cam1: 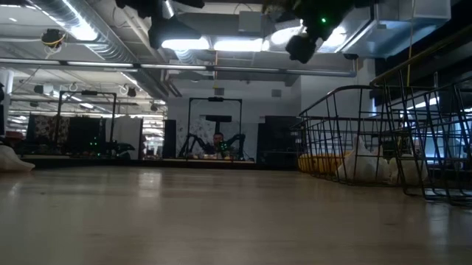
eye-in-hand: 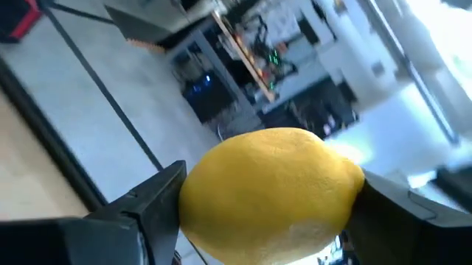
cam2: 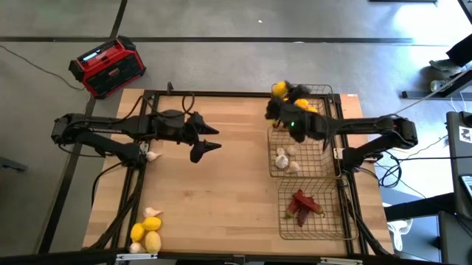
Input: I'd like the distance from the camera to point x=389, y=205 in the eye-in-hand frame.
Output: About 6.9 centimeters from the camera.
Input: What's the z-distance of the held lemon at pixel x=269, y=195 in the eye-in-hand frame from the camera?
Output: Looks like 7.8 centimeters.
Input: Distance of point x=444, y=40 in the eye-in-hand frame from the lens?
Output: Somewhere near 259.7 centimeters.
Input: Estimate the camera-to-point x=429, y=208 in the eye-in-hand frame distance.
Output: I'd estimate 6.3 centimeters.
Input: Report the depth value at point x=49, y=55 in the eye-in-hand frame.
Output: I'd say 153.1 centimeters.
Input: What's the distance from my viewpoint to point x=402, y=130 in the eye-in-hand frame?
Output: I'd say 300.3 centimeters.
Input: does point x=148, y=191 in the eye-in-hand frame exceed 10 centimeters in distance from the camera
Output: nope
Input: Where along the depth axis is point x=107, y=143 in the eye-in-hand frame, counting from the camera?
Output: The camera is 154.8 centimeters from point x=107, y=143 in the eye-in-hand frame.
